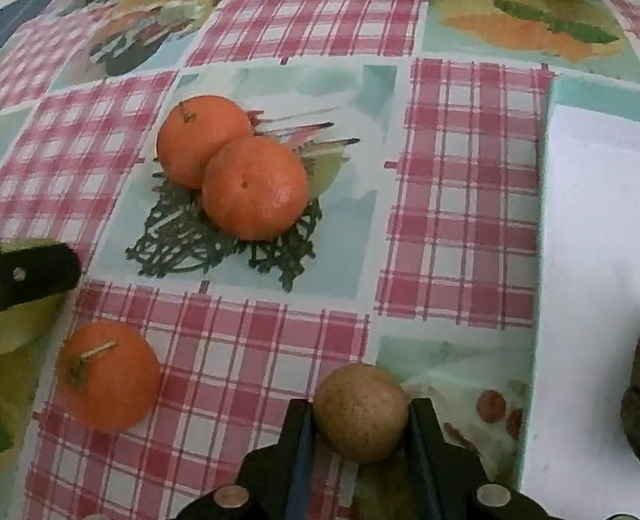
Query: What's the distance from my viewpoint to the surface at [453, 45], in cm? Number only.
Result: 18.7
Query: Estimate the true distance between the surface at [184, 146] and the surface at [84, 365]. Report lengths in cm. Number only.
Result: 8.4
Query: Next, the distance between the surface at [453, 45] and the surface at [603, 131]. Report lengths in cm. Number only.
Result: 8.2
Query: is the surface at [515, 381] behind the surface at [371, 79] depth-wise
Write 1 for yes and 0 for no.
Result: 0
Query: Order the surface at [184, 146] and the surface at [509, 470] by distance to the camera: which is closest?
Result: surface at [509, 470]
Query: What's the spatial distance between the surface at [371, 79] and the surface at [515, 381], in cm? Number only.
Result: 13.9
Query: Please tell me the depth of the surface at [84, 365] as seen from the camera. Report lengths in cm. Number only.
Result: 11.7
